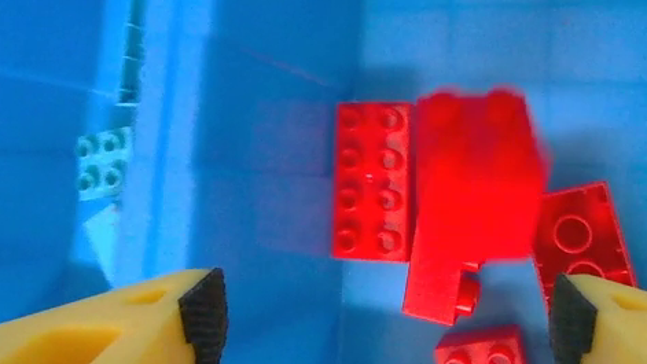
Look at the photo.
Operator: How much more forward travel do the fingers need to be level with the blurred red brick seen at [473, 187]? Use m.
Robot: around 0.082 m
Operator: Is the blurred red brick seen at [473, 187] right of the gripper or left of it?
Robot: right
